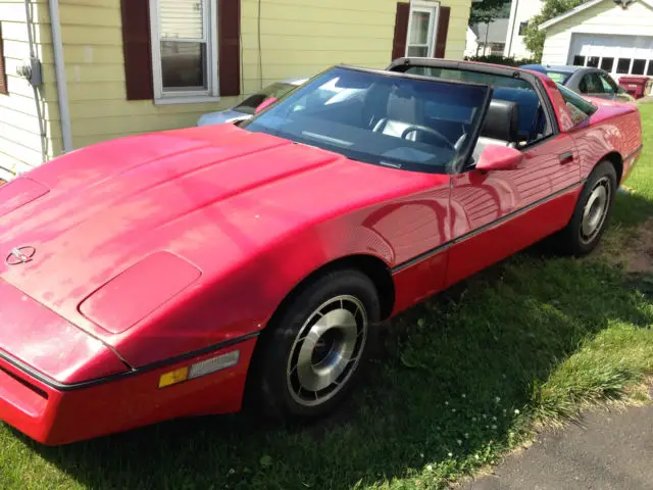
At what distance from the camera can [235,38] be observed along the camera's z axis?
26.3 ft

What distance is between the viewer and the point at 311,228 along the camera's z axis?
2412mm

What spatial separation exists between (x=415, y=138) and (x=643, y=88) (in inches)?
1020

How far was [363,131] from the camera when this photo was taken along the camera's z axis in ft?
11.1

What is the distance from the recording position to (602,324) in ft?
12.2

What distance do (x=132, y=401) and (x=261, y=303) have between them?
55cm

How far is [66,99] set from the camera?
21.5ft

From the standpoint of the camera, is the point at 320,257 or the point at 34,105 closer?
the point at 320,257

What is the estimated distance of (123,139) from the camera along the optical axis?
3.45m

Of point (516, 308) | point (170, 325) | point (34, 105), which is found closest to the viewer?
point (170, 325)

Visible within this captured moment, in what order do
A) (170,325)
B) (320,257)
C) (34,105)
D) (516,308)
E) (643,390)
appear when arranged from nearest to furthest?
1. (170,325)
2. (320,257)
3. (643,390)
4. (516,308)
5. (34,105)

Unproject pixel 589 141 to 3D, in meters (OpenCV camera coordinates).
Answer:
(1.91, -0.75, 4.36)

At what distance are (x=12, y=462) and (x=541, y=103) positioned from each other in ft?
12.3

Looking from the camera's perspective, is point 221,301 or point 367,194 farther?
point 367,194

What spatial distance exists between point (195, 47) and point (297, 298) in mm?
6309

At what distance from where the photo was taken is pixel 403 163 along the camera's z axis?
312 cm

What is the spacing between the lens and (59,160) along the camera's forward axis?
3137 mm

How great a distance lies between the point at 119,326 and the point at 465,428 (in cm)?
160

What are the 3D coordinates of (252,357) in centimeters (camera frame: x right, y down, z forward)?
(-29, 44, 231)

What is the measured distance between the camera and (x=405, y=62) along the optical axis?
4855mm

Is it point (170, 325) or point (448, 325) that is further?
point (448, 325)

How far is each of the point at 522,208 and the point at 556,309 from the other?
2.38 ft

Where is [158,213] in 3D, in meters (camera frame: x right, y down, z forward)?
(-0.70, -0.13, 2.49)
